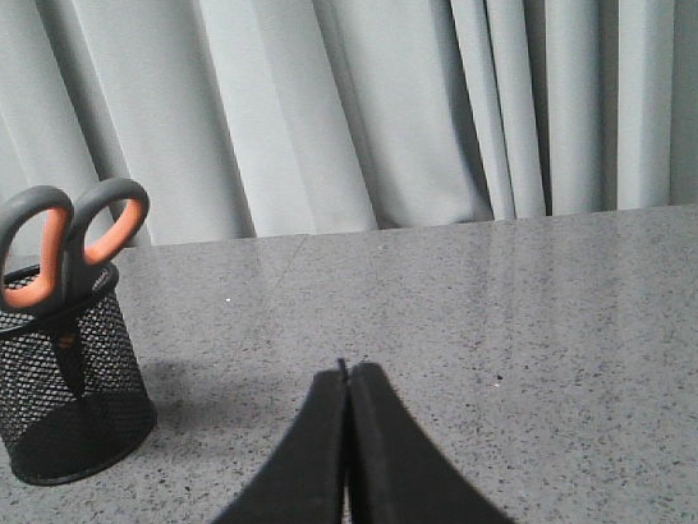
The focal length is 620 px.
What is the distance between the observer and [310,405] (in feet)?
0.32

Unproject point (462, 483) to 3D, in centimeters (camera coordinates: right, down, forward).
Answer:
(1.3, 2.6, 7.5)

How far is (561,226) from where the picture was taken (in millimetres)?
556

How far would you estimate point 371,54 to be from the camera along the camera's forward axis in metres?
0.59

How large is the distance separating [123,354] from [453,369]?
19.3cm

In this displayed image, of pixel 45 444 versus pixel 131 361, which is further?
pixel 131 361

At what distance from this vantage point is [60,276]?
297 mm

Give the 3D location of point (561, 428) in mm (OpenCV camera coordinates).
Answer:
(109, 85, 324)

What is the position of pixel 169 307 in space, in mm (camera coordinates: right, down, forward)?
(-151, 38, 529)

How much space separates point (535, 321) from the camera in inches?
16.55

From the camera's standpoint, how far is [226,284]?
55.4 centimetres

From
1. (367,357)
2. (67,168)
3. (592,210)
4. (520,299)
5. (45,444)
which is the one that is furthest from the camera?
(67,168)

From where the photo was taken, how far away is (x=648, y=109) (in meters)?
0.54

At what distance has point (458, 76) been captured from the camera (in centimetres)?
59.0

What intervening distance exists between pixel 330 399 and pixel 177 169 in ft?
1.92

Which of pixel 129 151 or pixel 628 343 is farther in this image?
pixel 129 151

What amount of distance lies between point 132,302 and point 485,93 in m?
0.36

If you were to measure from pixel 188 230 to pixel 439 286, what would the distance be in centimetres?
31.0

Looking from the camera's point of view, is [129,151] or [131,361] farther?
[129,151]

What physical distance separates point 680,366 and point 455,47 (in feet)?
1.16

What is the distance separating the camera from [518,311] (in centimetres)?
43.6

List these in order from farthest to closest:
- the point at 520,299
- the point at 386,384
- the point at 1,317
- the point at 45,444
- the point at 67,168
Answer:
the point at 67,168 > the point at 520,299 > the point at 1,317 > the point at 45,444 > the point at 386,384

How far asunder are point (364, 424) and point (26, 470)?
0.32 metres
